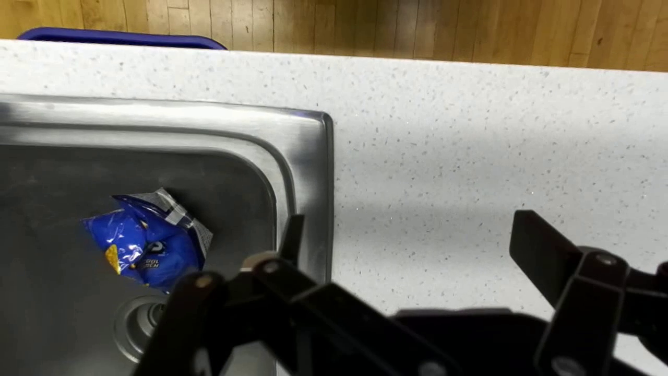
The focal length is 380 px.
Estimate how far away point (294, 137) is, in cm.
30.7
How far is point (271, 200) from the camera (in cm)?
33.1
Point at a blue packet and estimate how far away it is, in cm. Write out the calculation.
Location: (154, 241)
Edge pixels: (113, 268), (185, 209)
Apparent size = √((185 - 113)² + (268 - 209)²) = 93 px
True size ≈ 9.8 cm
Depth = focal length · true size / apparent size = 380 · 9.8 / 93 = 40.0 cm
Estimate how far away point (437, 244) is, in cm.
34.5
